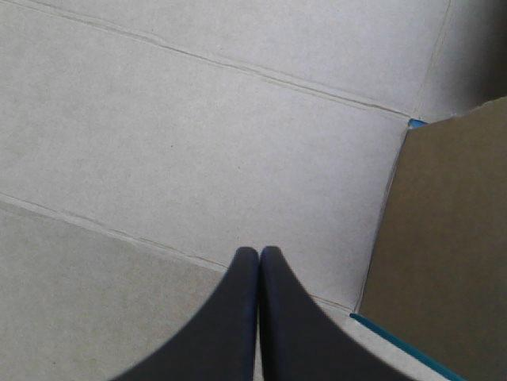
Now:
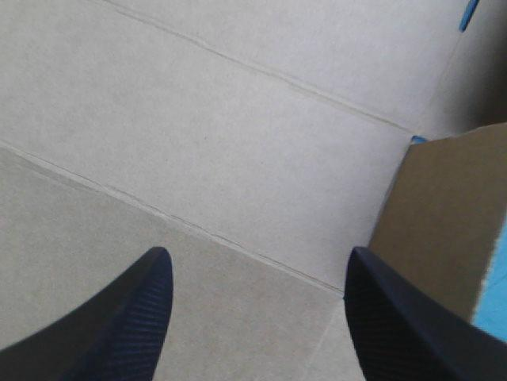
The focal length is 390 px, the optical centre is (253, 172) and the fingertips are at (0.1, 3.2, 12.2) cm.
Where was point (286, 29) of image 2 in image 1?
[251, 16]
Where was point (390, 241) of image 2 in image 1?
[396, 246]
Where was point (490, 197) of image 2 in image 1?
out of view
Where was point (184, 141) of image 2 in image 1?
[147, 152]
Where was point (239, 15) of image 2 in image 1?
[197, 5]
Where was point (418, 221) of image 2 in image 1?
[426, 220]
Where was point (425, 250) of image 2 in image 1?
[439, 257]
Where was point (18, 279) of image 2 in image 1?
out of view
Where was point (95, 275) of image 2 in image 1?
[64, 314]
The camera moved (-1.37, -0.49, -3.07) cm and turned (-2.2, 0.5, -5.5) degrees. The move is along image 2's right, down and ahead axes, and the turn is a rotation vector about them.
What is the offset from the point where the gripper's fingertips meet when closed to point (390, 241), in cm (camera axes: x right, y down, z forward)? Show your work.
Same point in image 1: (396, 246)
Lens distortion: small
Corrected for the turn = (396, 246) rotated by (2.2, -0.5, 5.5) degrees = (384, 243)
Shift in x = 384 - 390 = -6 px, too small to triangulate
Depth ~ 20.7 cm
Right of the camera = (x - centre x) * depth / focal length = (390 - 253) * 20.7 / 390 = 7.3 cm
Down from the camera = (y - centre y) * depth / focal length = (241 - 172) * 20.7 / 390 = 3.7 cm
From the fingertips = (right, down, depth) - fingertips = (7.3, 3.7, 20.7) - (0.1, 3.2, 12.2) = (7.2, 0.5, 8.5) cm
Is that point where the fingertips would close? no
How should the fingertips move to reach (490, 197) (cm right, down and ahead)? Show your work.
Same point in image 1: out of view, so can't triangulate
Depth ~ 14.9 cm
Right of the camera = (x - centre x) * depth / focal length = (490 - 253) * 14.9 / 390 = 9.1 cm
Down from the camera = (y - centre y) * depth / focal length = (197 - 172) * 14.9 / 390 = 1.0 cm
From the fingertips = (right, down, depth) - fingertips = (9.1, 1.0, 14.9) - (0.1, 3.2, 12.2) = (9.0, -2.2, 2.7) cm
Is that point where the fingertips would close? no
